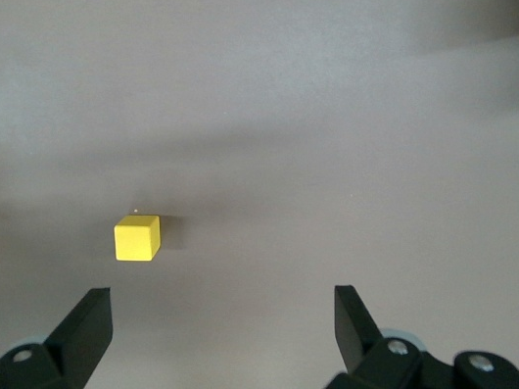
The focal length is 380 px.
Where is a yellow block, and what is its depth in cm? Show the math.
Location: (138, 236)
Edge pixels: (137, 216), (137, 260)
Size in pixels = 260 − 216 = 44 px
Actual size ≈ 6.2 cm
Distance from the camera = focal length × actual size / size in pixels = 380 × 6.2 / 44 = 53.5 cm
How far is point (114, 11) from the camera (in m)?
0.507
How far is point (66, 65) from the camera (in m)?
0.521
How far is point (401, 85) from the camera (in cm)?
50.8
